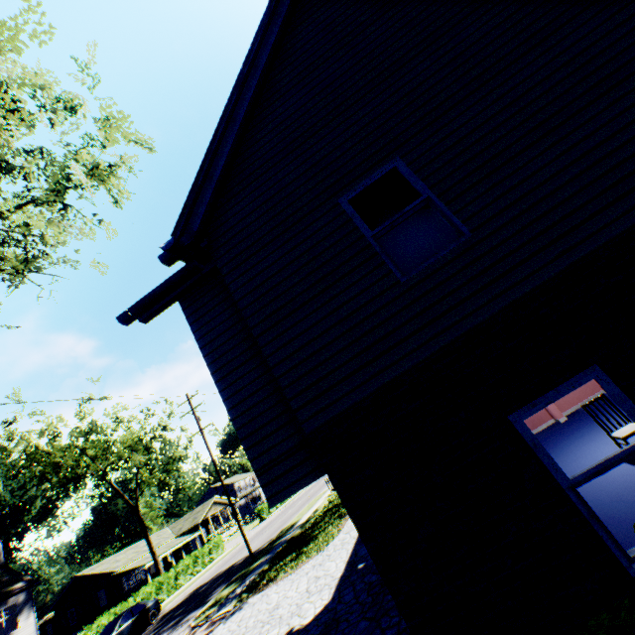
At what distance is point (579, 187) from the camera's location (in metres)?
3.74

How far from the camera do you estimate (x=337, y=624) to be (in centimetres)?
723

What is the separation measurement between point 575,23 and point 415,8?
229cm

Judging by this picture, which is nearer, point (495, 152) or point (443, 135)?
point (495, 152)

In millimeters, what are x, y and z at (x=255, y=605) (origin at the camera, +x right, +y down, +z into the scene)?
(-2330, 10830, 11930)

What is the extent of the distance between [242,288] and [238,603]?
15412mm

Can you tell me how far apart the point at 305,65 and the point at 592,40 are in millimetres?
4067

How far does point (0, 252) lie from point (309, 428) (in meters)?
14.1

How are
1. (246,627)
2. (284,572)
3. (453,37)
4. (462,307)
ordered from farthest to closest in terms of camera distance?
(284,572) > (246,627) > (453,37) > (462,307)

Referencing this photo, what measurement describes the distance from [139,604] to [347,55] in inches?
1205

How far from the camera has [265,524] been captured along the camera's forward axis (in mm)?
38188

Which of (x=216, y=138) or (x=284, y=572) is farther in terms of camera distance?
(x=284, y=572)

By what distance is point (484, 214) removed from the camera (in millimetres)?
3986

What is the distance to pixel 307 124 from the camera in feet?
16.9

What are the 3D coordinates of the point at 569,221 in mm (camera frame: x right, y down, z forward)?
(2921, -1112, 3688)

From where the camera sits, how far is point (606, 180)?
3.67m

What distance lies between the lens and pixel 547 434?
423 inches

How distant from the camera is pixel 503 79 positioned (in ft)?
14.2

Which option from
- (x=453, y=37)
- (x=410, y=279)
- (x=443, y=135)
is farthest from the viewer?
(x=453, y=37)

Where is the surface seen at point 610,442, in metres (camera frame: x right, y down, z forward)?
(7.10, 3.02, 7.69)

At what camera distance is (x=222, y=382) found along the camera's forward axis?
5113mm

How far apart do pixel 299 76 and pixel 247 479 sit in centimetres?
8502

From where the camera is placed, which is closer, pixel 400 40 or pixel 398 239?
pixel 400 40
